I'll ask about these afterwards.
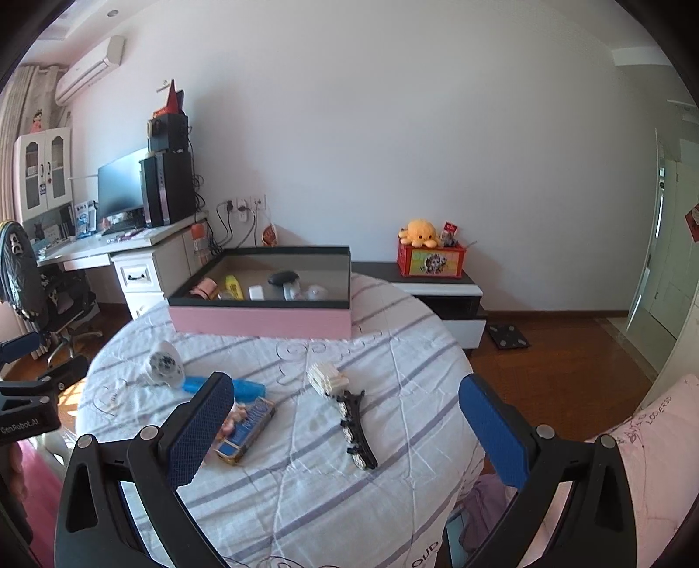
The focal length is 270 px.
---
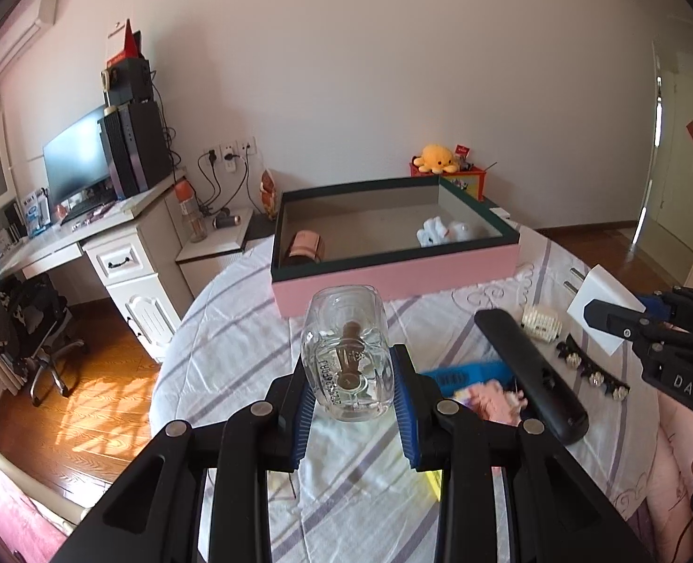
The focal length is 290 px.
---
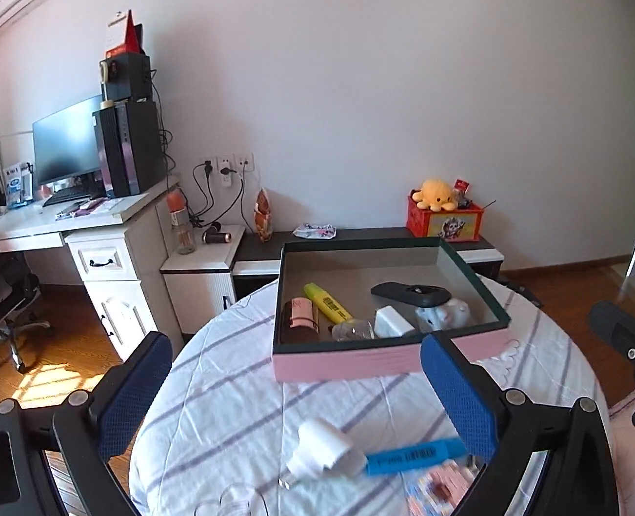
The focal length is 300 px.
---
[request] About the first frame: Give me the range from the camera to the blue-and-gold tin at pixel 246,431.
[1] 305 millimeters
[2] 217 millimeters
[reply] [2] 217 millimeters
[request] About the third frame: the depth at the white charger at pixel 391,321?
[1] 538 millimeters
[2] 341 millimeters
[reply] [2] 341 millimeters
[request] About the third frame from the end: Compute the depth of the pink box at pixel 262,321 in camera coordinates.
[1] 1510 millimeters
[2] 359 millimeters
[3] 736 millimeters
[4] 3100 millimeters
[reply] [2] 359 millimeters
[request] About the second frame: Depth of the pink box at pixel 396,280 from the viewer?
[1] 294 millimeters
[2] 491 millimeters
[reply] [1] 294 millimeters
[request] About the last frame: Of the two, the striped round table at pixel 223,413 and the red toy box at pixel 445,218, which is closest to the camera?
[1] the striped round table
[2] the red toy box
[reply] [1] the striped round table
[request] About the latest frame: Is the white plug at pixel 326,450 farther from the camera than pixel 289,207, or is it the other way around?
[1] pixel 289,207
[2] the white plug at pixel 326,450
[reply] [1] pixel 289,207
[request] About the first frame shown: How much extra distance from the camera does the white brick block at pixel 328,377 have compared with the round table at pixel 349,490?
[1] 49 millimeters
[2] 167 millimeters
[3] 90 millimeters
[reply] [3] 90 millimeters
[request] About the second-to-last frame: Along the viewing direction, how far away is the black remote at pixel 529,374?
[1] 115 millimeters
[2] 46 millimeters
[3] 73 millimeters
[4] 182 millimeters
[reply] [4] 182 millimeters
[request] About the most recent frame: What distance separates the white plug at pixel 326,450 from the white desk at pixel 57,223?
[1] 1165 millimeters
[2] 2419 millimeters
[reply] [1] 1165 millimeters
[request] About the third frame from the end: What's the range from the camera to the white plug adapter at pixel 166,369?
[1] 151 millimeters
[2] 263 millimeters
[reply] [2] 263 millimeters
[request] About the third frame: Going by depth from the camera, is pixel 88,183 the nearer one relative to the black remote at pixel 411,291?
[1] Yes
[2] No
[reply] [2] No
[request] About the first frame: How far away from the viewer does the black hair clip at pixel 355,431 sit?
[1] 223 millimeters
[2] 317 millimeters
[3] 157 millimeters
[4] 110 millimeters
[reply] [1] 223 millimeters
